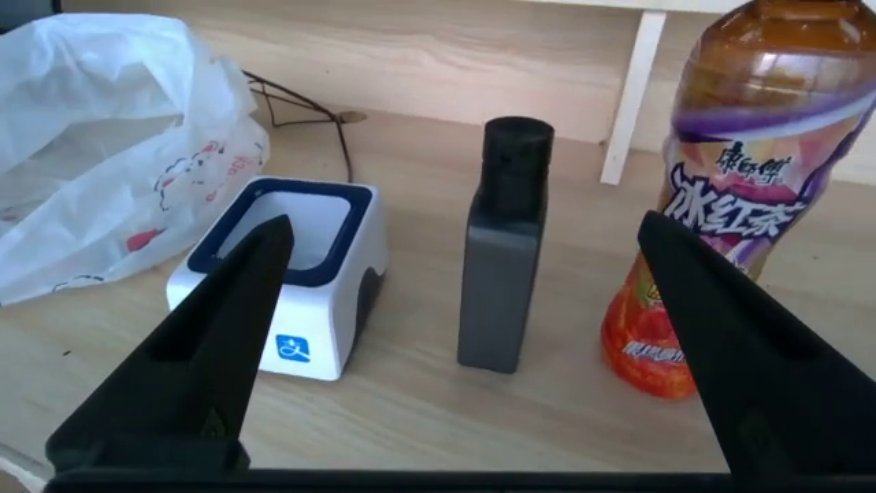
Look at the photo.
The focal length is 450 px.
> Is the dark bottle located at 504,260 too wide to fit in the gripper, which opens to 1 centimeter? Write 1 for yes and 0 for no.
1
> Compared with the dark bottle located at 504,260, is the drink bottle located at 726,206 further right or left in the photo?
right
